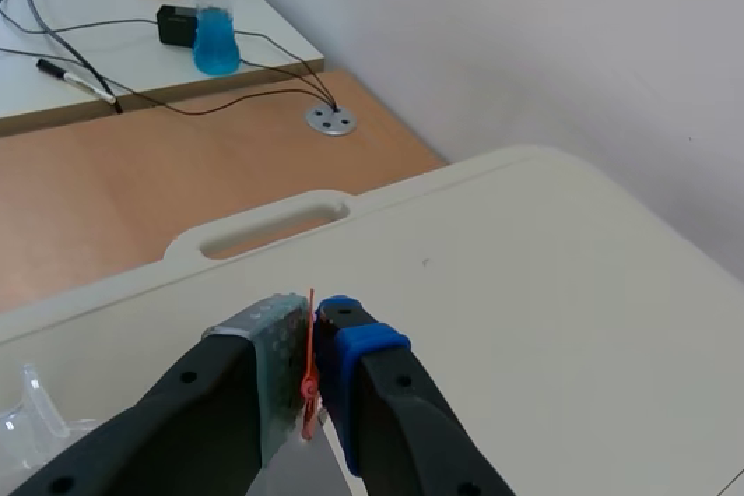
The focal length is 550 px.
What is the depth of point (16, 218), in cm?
58.8
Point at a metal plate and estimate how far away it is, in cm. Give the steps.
Pixel: (336, 123)
Endpoints: (305, 115), (355, 124)
Apparent size = sqrt((355 - 305)^2 + (124 - 115)^2) = 51 px
Real size: about 7.2 cm
Depth = focal length * real size / apparent size = 550 * 7.2 / 51 = 77.6 cm
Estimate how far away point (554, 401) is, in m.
0.298
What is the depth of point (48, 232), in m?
0.583
